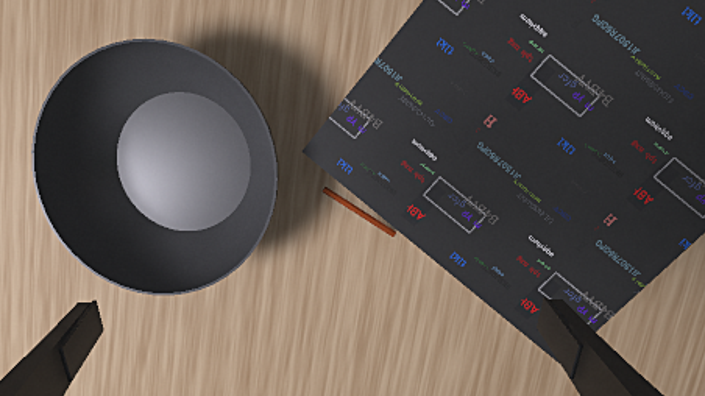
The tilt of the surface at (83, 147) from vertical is 38 deg.
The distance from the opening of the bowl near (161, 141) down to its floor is 3.1 cm.
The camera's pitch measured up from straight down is 12 deg.
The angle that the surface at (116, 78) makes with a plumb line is 35 deg.
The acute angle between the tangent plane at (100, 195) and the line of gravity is 42 deg.
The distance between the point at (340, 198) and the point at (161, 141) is 9.0 cm.
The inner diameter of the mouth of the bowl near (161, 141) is 10.4 cm.
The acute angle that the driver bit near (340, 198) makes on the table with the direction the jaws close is 33 deg.
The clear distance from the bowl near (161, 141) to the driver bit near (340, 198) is 2.6 cm.
